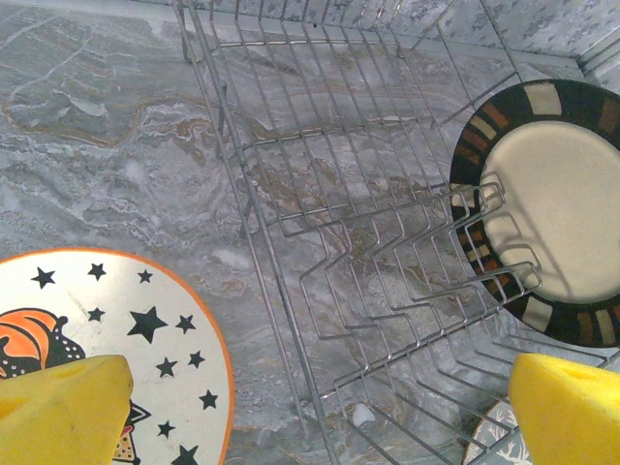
Distance from camera to the surface at x=363, y=290 minus distance to the surface at x=563, y=195: what is it? A rough figure will do. Answer in a sentence.

Measured from the camera, the surface at x=363, y=290 sits behind the surface at x=563, y=195 by 7 cm.

distance camera the dish rack at x=320, y=242
A rough figure will do. Answer in a sentence.

The depth of the dish rack at x=320, y=242 is 37 cm.

Taking the surface at x=179, y=198 as the reference, how far behind it is the surface at x=403, y=237 in depth? A rough figure will do. Answer in a sentence.

The surface at x=403, y=237 is farther from the camera than the surface at x=179, y=198 by 8 cm.

distance camera the surface at x=470, y=406
A rough figure will do. Answer in a sentence.

The estimated depth of the surface at x=470, y=406 from the camera is 38 cm.

In this picture, how far from the camera is the surface at x=293, y=272? A rough figure will do. Answer in a sentence.

The surface at x=293, y=272 is at a depth of 35 cm.

Quick one: depth of the surface at x=249, y=283? A rough figure will do. Answer in a sentence.

The surface at x=249, y=283 lies at roughly 33 cm from the camera.

